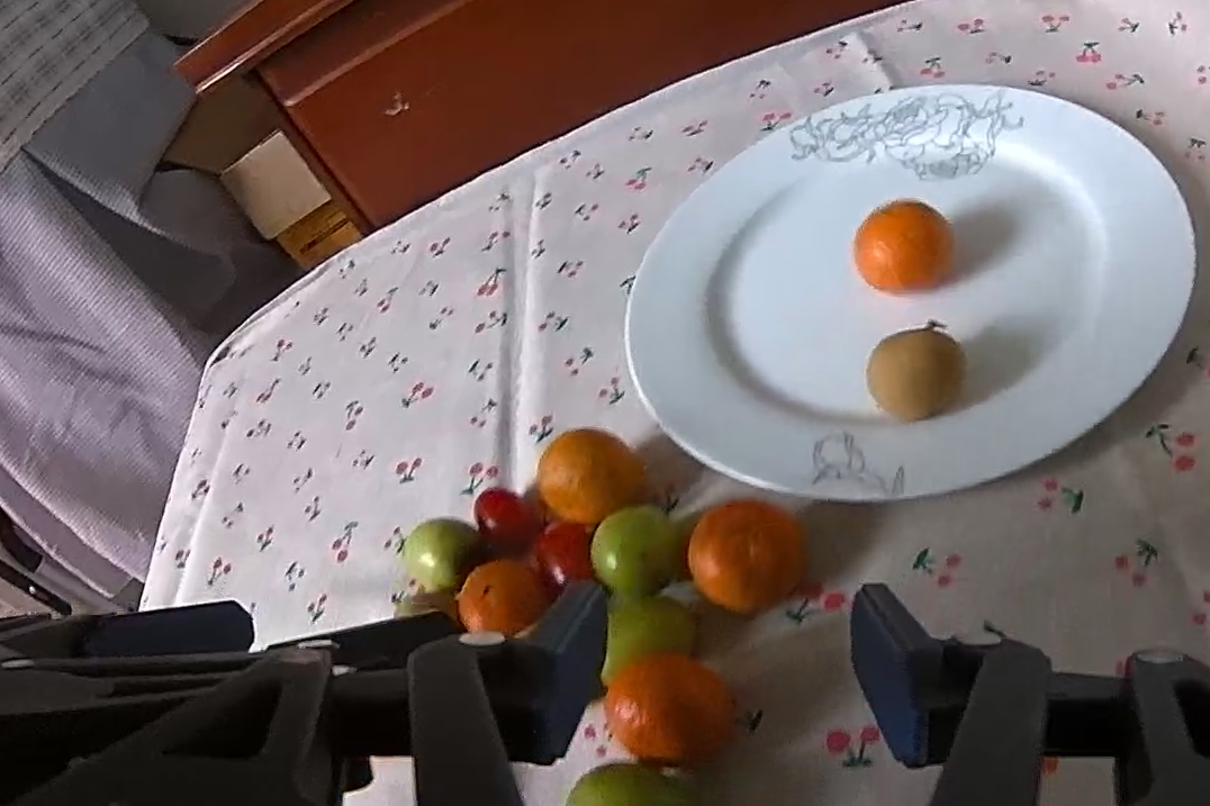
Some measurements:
[request] Estimate how far from the lens the tangerine seen at 745,554 is. I need it in centimetres. Digits only.
[reply] 22.2
[request] Quick one: is the tangerine seen at 745,554 under 2 cm wide? True or false?
[reply] false
[request] Distance of the green fruit seen at 613,798 from the lens, in centimetres? Digits only.
[reply] 18.6
[request] Farther one, the white plate seen at 750,332 or the orange seen at 669,712?
[reply] white plate
